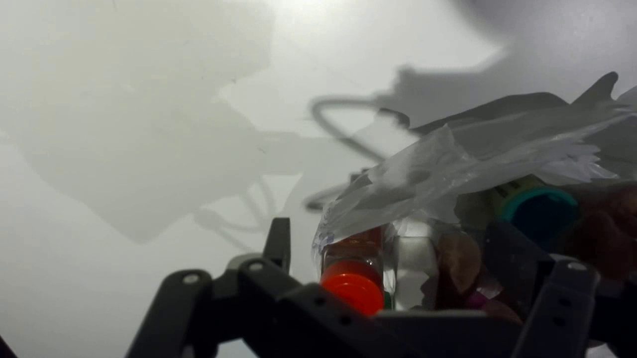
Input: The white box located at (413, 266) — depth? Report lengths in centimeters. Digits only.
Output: 28.9
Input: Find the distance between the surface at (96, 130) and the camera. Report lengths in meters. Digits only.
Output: 0.339
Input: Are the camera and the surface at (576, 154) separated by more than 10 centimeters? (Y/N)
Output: Y
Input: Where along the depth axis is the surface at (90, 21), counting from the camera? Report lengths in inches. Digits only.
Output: 11.8
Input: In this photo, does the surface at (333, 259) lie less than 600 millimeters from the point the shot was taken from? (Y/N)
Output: Y
